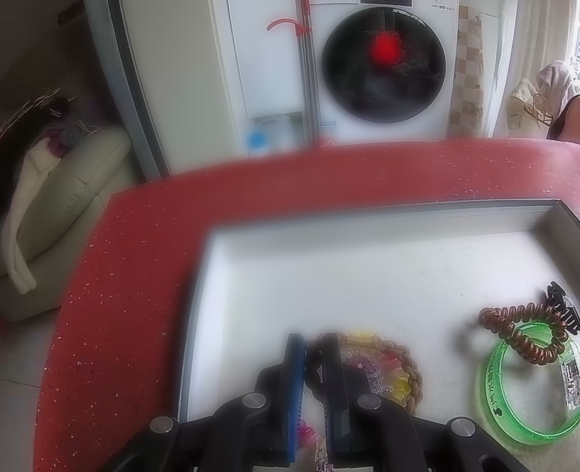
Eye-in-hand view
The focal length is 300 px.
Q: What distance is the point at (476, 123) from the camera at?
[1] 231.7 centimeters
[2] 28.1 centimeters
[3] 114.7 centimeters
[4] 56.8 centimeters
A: 3
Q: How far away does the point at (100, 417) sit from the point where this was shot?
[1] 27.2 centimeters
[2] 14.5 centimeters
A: 2
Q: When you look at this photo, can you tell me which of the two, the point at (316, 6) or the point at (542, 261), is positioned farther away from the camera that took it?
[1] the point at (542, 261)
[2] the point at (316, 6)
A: 2
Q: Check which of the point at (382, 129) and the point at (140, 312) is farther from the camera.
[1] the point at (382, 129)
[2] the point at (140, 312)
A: 1
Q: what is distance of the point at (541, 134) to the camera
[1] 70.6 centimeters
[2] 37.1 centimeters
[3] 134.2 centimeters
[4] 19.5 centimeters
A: 1
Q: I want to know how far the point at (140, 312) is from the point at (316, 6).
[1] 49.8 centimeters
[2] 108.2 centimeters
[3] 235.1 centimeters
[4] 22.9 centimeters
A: 2
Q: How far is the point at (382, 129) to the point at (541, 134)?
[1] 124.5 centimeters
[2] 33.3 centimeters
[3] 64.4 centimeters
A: 3
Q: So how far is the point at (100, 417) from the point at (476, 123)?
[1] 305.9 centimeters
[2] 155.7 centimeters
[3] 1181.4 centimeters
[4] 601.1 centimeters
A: 2
